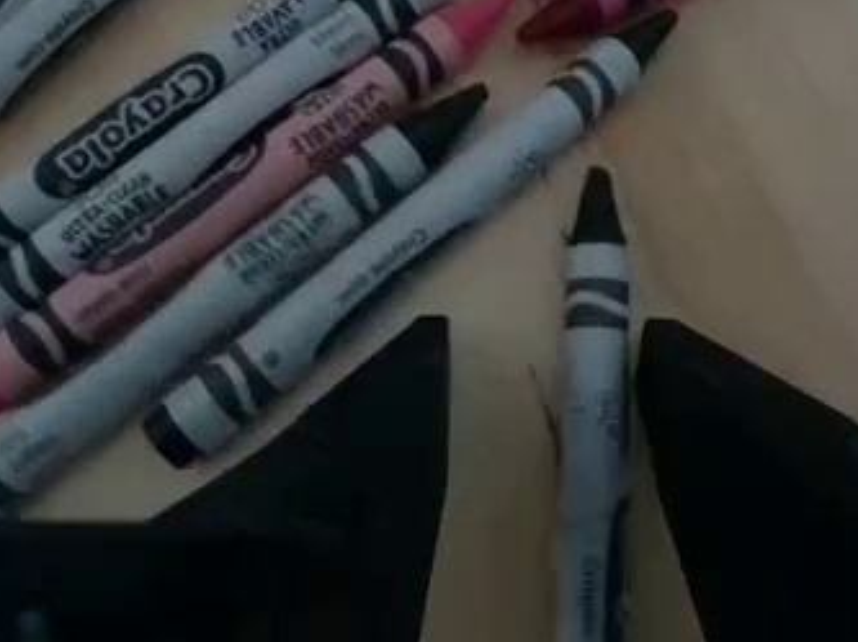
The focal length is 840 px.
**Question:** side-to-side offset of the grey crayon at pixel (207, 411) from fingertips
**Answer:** Around 4.4 cm left.

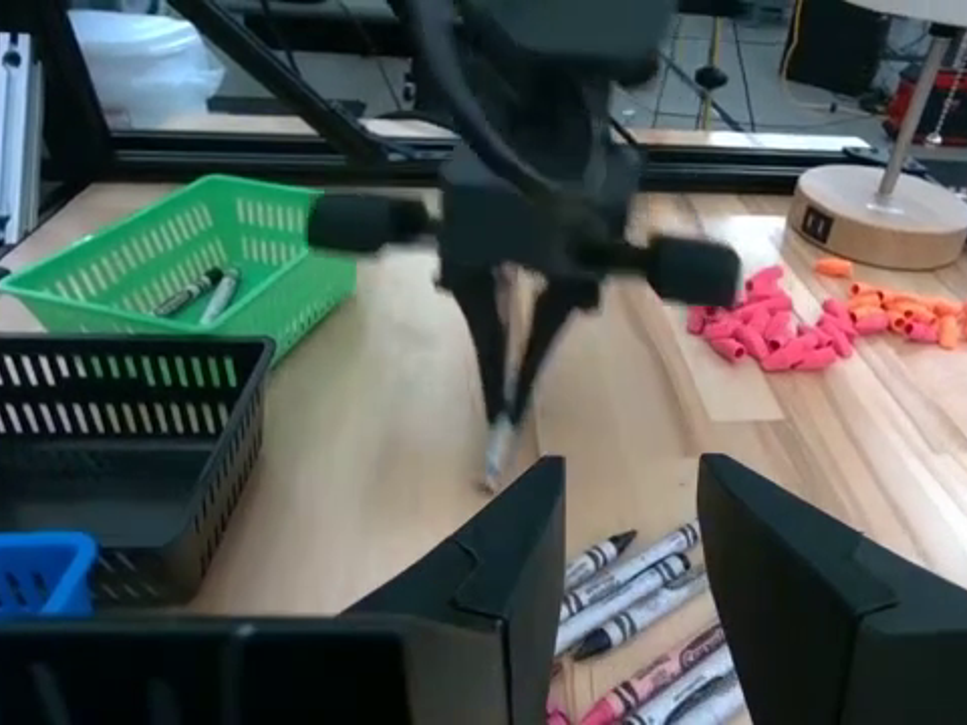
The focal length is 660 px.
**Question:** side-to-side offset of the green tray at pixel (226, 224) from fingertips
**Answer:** Around 24.1 cm left.

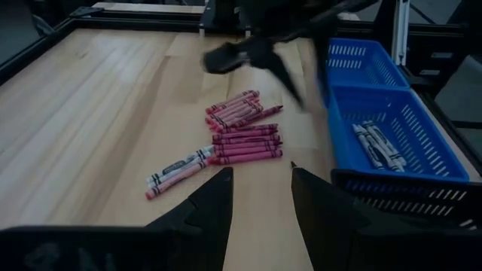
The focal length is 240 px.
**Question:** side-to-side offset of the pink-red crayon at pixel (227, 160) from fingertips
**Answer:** Around 3.0 cm left.

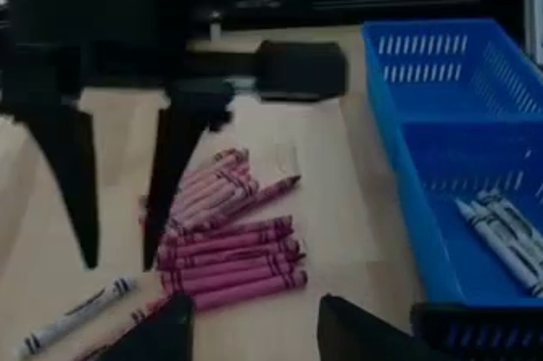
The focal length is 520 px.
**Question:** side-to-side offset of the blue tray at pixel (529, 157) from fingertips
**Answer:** Around 20.0 cm right.

